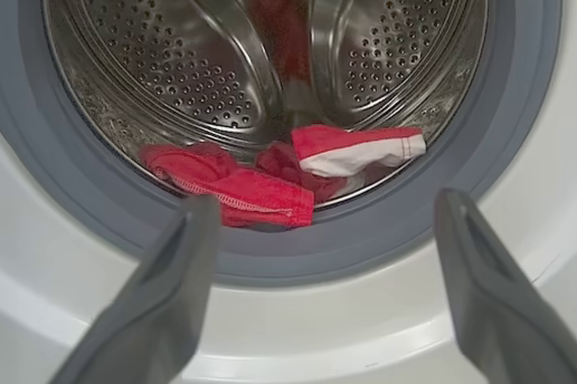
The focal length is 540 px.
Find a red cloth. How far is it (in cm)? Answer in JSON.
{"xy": [277, 161], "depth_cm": 47.2}
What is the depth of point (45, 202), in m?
0.345
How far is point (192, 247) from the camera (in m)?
0.090
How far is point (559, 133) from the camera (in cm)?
35.8
